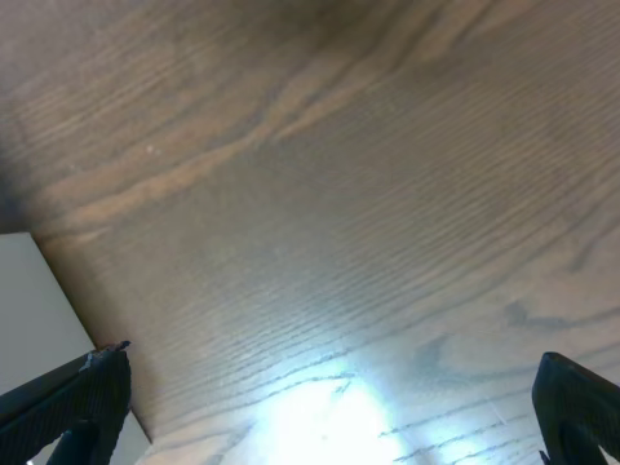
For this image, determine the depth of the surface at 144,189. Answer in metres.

0.32 m, roughly.

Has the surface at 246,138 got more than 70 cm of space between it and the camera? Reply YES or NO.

NO.

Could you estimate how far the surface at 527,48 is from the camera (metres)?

About 0.28 m.

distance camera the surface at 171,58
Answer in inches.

Close to 12 in.

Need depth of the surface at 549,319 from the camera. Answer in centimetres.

About 29 cm.

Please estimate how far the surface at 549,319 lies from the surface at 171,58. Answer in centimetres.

Just about 33 cm.

